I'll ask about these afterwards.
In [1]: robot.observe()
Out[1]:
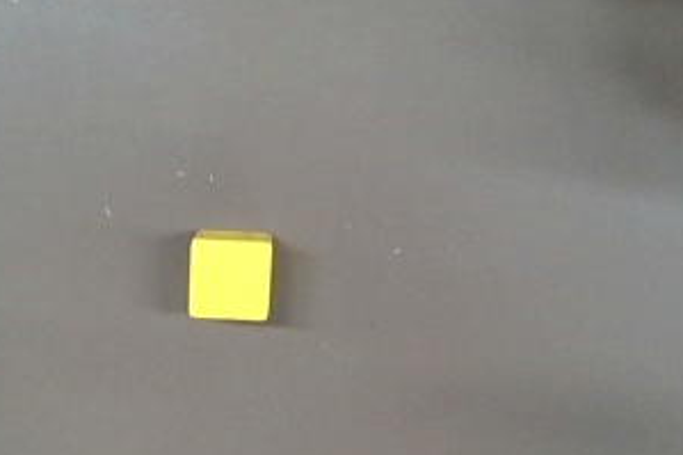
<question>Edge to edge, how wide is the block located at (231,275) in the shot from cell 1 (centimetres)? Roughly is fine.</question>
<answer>5</answer>
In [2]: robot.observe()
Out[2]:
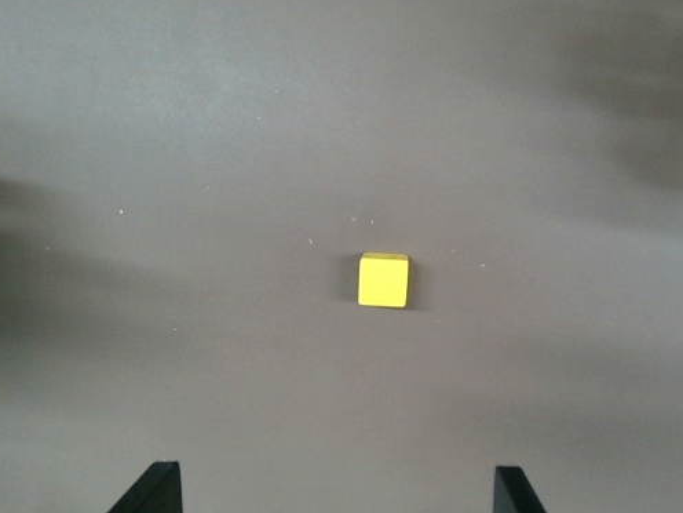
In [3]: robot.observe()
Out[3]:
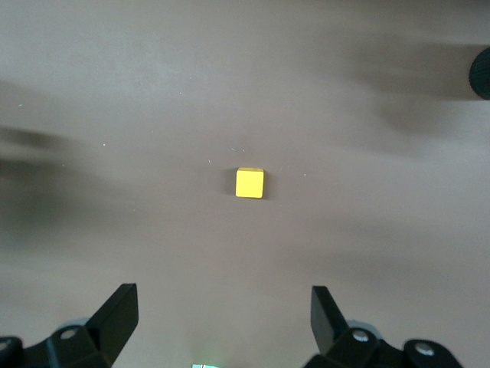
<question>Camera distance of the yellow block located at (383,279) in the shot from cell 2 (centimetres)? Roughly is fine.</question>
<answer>55</answer>
